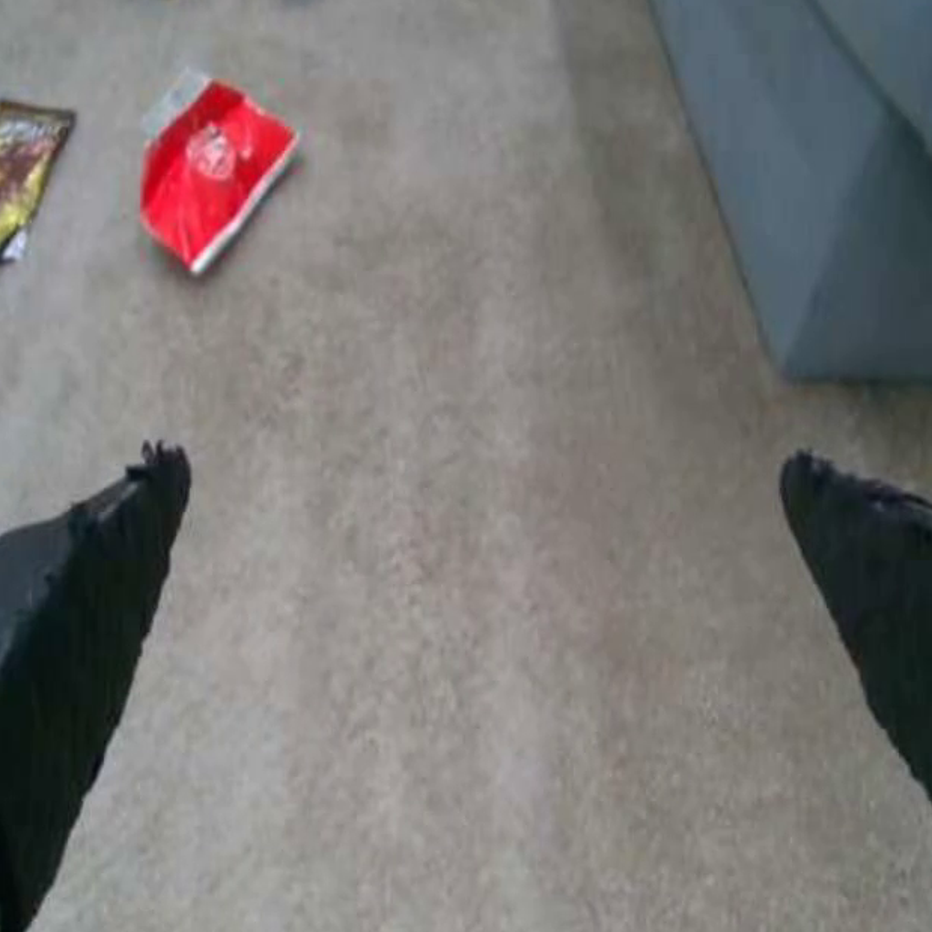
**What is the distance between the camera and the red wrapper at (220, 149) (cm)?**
Around 62.3 centimeters.

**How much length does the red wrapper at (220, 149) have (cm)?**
Somewhere around 13.8 centimeters.

